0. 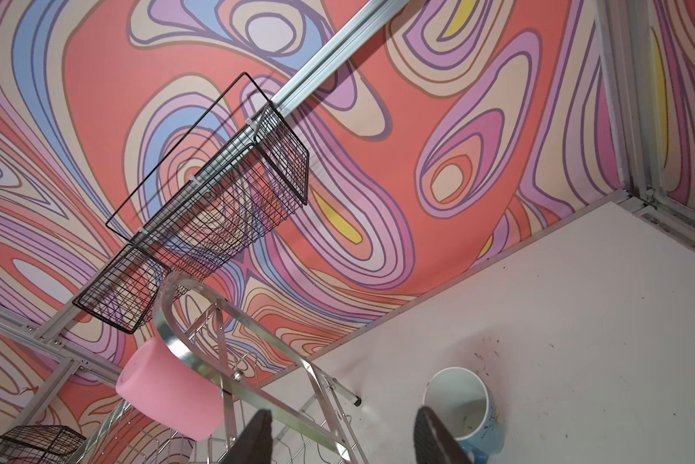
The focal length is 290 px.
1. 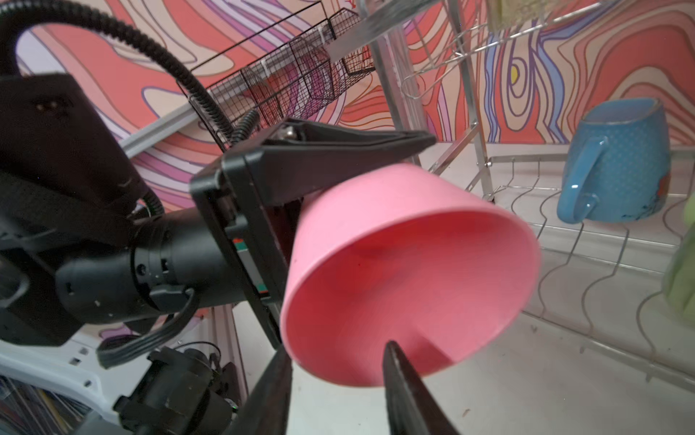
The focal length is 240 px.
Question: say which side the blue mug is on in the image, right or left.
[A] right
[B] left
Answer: A

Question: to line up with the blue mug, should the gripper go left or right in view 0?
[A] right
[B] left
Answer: A

